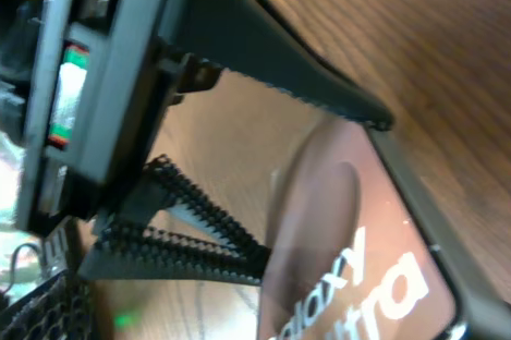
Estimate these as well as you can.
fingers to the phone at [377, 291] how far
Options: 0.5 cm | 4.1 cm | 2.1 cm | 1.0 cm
4.1 cm

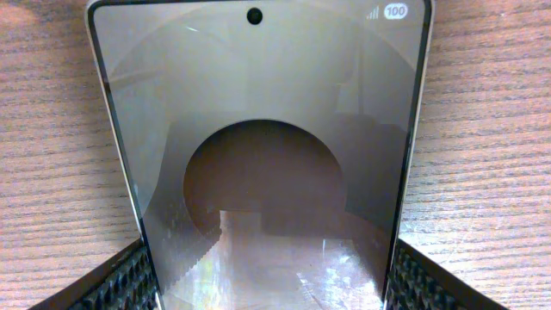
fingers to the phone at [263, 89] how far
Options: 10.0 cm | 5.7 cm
5.7 cm

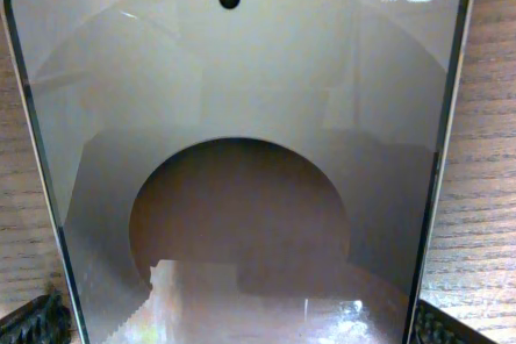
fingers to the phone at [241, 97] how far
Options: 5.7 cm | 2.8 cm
5.7 cm

